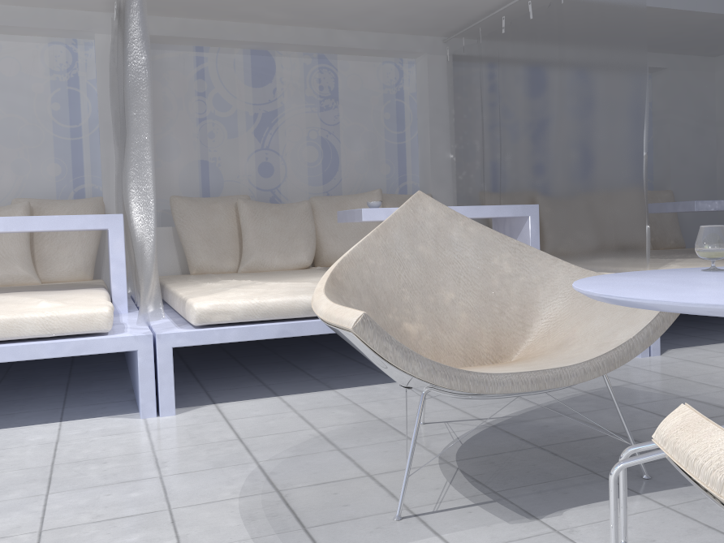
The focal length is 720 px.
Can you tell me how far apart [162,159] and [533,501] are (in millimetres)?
3694

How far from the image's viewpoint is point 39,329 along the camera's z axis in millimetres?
2472

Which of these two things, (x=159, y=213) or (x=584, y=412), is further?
(x=159, y=213)

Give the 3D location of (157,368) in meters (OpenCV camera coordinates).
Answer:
(-0.73, 0.35, 2.61)

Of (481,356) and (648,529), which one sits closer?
(648,529)

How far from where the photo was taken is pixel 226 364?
3572mm

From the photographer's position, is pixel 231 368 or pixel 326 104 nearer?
pixel 231 368

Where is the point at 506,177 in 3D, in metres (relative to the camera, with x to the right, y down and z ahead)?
(0.90, -0.58, 4.42)

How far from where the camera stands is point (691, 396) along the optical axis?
2568mm

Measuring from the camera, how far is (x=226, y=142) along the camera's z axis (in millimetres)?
4828

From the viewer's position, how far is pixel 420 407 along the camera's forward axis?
5.37 ft

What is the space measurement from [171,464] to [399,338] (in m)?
0.73

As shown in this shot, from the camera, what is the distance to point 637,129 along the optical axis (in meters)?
3.34

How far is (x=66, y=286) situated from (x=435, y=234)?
2.40m

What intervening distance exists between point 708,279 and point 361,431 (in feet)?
4.34

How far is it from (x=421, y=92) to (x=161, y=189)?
6.45ft

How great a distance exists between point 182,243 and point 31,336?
2.04m

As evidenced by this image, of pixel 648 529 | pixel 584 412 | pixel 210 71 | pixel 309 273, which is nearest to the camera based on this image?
pixel 648 529

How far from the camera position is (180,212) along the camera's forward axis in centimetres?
449

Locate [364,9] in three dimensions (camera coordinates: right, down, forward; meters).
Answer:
(0.01, -1.62, 4.42)

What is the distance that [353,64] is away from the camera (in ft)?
16.8

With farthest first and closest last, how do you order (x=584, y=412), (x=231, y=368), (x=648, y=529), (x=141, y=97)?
(x=231, y=368)
(x=141, y=97)
(x=584, y=412)
(x=648, y=529)

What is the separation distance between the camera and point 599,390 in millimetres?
2724
